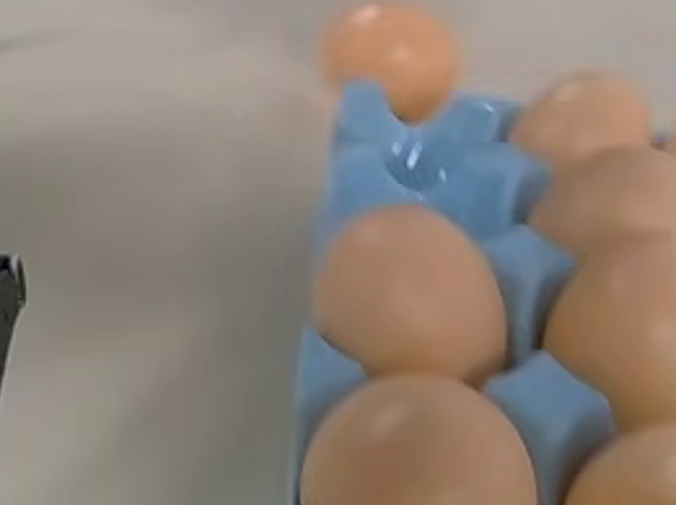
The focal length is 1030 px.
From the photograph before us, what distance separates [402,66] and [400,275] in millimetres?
161

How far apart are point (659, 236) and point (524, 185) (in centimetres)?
5.5

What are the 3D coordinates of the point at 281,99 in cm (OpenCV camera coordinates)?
(-2.1, -5.6, 37.3)

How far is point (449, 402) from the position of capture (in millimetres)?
179

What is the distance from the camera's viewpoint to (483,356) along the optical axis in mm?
216

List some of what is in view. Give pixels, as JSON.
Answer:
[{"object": "egg carton", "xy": [405, 161]}]

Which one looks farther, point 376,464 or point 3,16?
point 3,16

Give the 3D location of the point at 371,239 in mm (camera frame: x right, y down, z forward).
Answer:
(7, -3, 218)

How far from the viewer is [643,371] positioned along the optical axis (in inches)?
8.42

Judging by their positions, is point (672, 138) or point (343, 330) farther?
point (672, 138)

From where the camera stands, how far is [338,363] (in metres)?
0.207

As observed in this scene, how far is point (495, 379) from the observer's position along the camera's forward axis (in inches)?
8.17

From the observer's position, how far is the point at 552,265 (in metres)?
0.243

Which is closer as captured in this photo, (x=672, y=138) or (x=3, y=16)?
(x=672, y=138)

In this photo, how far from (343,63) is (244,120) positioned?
0.133 ft

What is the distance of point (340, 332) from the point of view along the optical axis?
0.215 meters

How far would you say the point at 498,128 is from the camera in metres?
0.318

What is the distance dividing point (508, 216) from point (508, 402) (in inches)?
3.20
